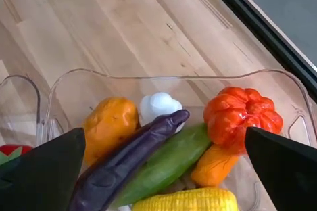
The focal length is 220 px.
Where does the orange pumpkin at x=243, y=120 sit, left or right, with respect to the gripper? Right!
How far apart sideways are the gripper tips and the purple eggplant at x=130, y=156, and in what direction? Probably 1.1 in left.
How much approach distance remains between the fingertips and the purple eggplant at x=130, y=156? About 3.7 in along the axis.
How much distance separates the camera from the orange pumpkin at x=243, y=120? I'd estimate 8.9 in.
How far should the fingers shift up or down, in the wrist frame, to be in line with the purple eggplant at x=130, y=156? 3.0 in down relative to the gripper axis.
